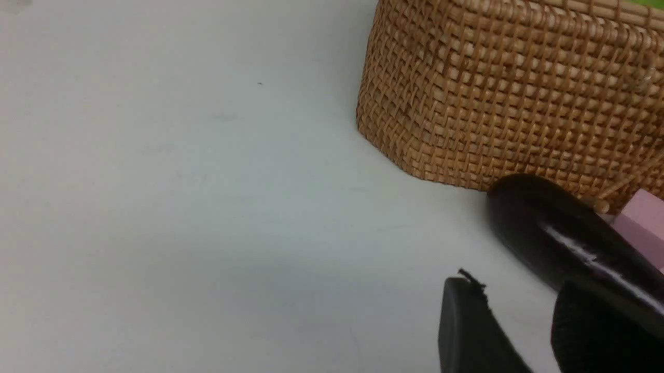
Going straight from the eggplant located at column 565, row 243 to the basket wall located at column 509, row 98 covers 8.5 centimetres.
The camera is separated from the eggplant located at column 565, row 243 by 24.7 centimetres.
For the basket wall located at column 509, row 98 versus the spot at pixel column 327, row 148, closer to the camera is the basket wall located at column 509, row 98.
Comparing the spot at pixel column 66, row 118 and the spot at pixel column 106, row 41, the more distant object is the spot at pixel column 106, row 41.
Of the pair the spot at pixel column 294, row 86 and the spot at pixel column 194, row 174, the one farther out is the spot at pixel column 294, row 86.
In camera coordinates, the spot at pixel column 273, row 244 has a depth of 25.3 centimetres.
